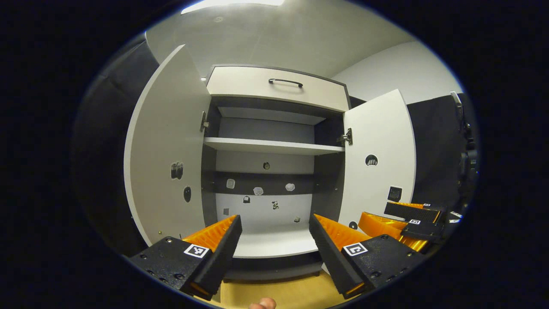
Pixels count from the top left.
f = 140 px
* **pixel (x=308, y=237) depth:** 0.51 metres.
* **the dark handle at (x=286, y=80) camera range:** 0.39 metres.
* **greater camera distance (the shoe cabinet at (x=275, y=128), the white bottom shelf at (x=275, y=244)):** The shoe cabinet.
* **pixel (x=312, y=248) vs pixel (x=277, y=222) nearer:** Pixel (x=312, y=248).
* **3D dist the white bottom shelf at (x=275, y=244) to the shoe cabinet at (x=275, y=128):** 0.61 metres.
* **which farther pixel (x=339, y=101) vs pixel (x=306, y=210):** Pixel (x=306, y=210).
